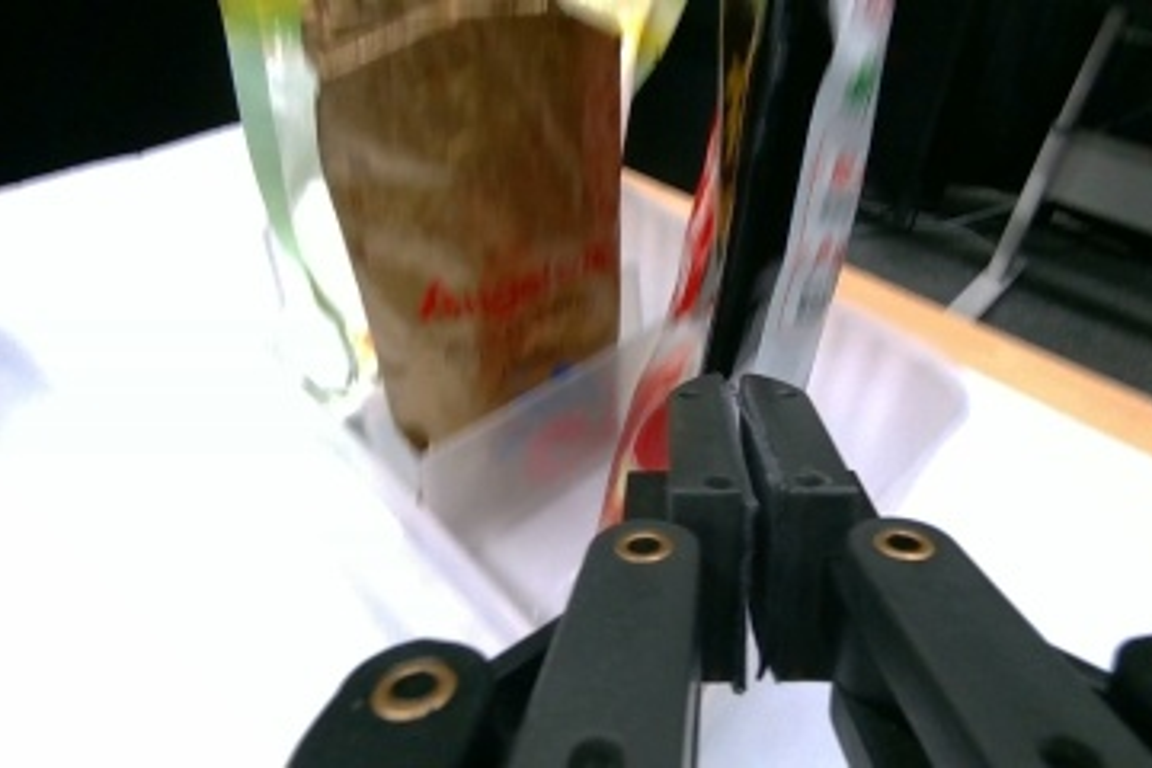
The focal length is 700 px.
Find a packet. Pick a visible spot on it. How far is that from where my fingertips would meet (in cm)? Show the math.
Where the fingertips would meet: at (728, 424), depth ≈ 11.2 cm
Packet: at (468, 84), depth ≈ 17.5 cm
Ahead = object depth − fingertip depth = 17.5 − 11.2 = 6.3 cm
Right of the fingertips ≈ -6.1 cm
Down from the fingertips ≈ -8.2 cm
Total distance = √(ahead² + right² + down²) = √(6.3² + (-6.1)² + (-8.2)²) = 12.0 cm
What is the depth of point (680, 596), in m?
0.063
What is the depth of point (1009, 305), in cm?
161.3
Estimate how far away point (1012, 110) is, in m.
1.759
